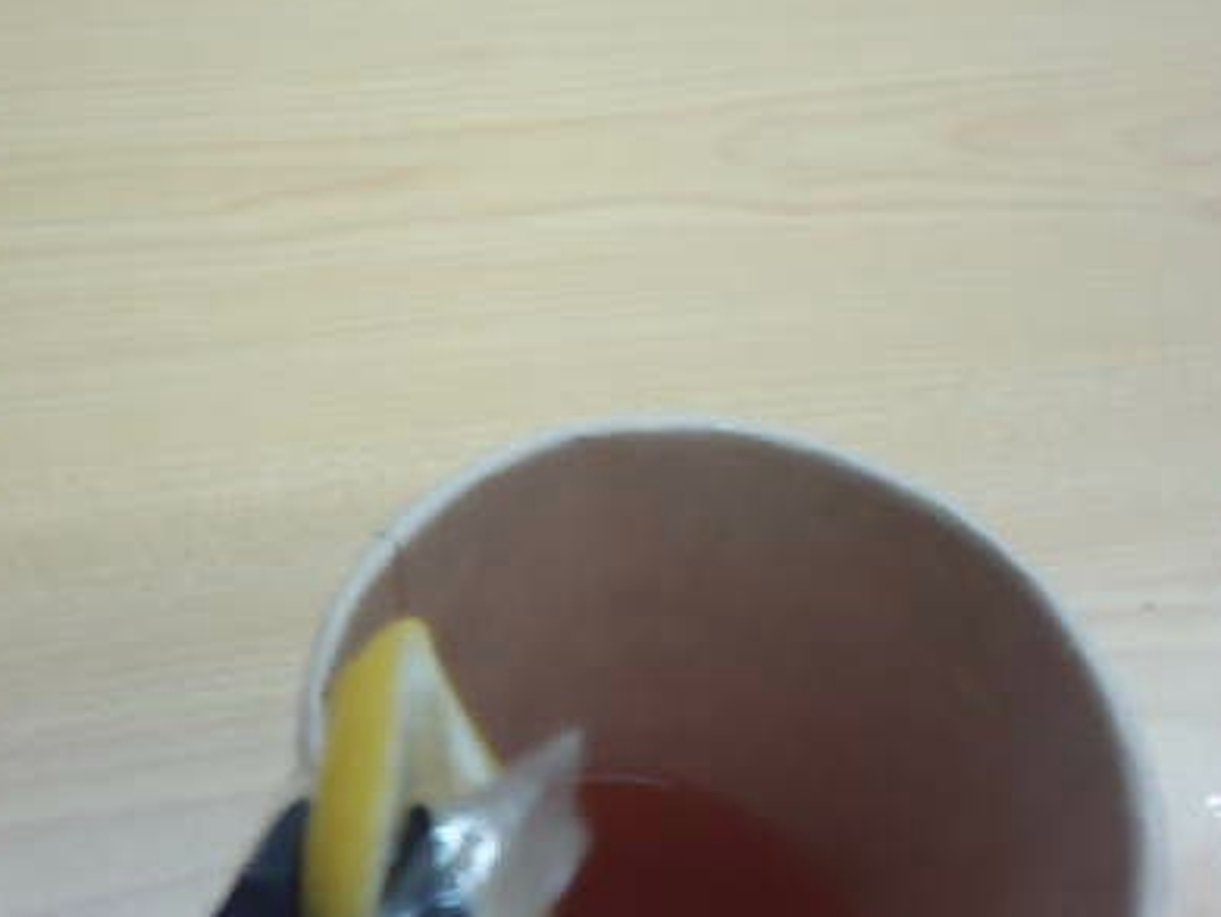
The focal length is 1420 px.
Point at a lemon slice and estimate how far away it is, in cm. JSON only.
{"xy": [402, 746], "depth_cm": 9.6}
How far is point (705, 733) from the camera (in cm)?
17.8
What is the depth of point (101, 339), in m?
0.297
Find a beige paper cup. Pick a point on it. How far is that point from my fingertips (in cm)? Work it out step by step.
Where the fingertips would meet: at (347, 864), depth ≈ 9.5 cm
Beige paper cup: at (768, 627), depth ≈ 16.5 cm
Ahead = object depth − fingertip depth = 16.5 − 9.5 = 7.0 cm
Right of the fingertips ≈ 4.2 cm
Down from the fingertips ≈ 0.1 cm
Distance = √(ahead² + right² + down²) = √(7.0² + 4.2² + 0.1²) = 8.2 cm
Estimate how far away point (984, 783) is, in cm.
14.5
